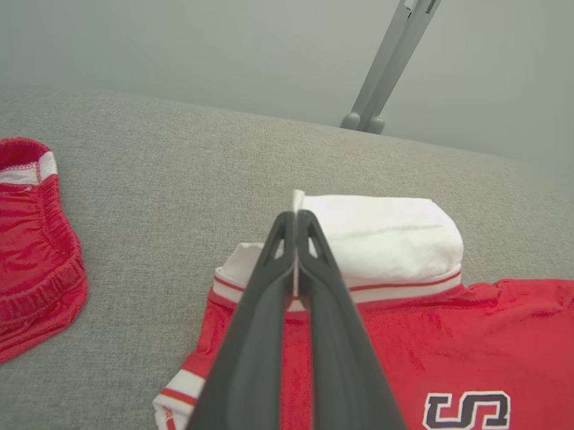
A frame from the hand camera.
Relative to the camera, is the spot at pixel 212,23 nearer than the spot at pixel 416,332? no
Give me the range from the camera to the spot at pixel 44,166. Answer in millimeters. 217 mm
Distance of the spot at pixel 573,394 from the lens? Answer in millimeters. 210 mm
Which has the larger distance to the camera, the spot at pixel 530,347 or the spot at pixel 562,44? the spot at pixel 562,44
